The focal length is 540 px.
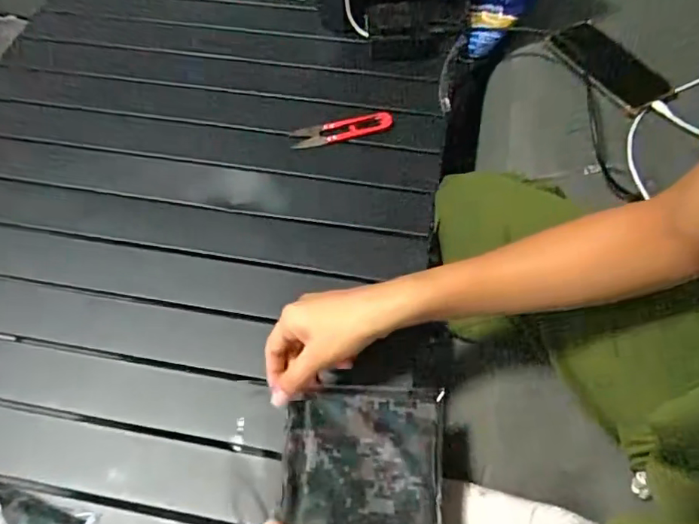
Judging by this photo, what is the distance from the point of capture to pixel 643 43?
72.7cm

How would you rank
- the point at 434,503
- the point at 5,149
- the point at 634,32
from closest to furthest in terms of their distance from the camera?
the point at 434,503
the point at 5,149
the point at 634,32

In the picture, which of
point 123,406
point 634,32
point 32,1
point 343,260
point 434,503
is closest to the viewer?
point 434,503

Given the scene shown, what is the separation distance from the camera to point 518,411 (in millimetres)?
523

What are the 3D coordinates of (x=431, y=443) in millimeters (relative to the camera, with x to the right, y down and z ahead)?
(67, 148, 438)

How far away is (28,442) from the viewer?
45.3cm

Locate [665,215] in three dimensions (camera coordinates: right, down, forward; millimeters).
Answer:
(214, -31, 363)

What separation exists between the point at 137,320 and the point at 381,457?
10.19 inches

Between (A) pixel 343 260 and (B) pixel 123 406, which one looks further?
(A) pixel 343 260

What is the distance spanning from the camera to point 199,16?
0.745 m

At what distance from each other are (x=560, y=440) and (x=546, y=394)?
0.145 ft

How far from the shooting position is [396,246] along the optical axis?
0.545 meters

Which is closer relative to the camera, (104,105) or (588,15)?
(104,105)

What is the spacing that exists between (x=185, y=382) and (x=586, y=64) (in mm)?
649

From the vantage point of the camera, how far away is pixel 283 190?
58.9 centimetres

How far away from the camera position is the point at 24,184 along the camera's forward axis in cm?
60.5

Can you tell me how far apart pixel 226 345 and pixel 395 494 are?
19.7 cm

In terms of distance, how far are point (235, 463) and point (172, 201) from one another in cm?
29.0

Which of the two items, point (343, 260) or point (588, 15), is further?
point (588, 15)

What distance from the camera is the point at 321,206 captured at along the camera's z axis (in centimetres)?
57.4

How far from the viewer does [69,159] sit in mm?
618

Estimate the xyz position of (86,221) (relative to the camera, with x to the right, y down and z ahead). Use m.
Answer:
(-0.280, -0.043, 0.571)

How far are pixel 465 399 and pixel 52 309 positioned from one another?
1.349 ft
